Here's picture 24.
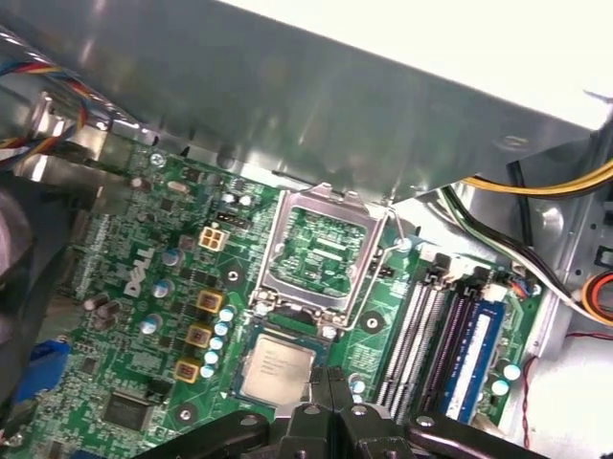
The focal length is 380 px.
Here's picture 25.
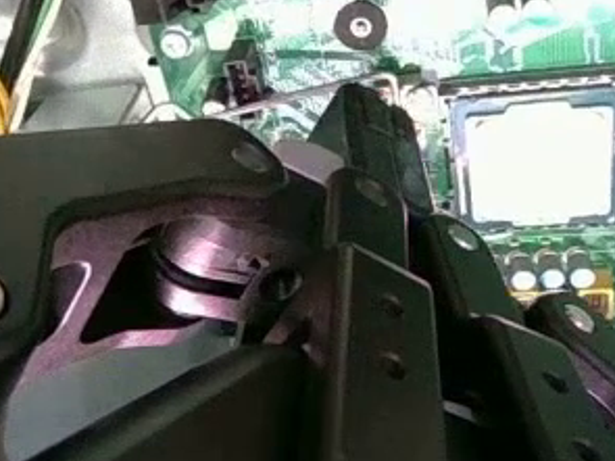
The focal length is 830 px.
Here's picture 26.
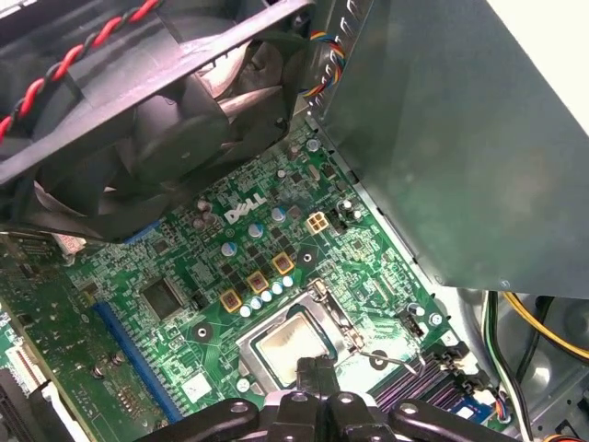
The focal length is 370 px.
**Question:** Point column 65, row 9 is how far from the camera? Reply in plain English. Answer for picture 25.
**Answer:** I'd say 0.202 meters.

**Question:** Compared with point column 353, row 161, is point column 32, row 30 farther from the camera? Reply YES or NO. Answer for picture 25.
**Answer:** YES.

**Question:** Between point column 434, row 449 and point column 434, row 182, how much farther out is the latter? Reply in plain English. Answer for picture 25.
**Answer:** It's 0.133 meters deeper.

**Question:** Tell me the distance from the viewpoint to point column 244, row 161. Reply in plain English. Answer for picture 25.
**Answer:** That's 0.113 meters.

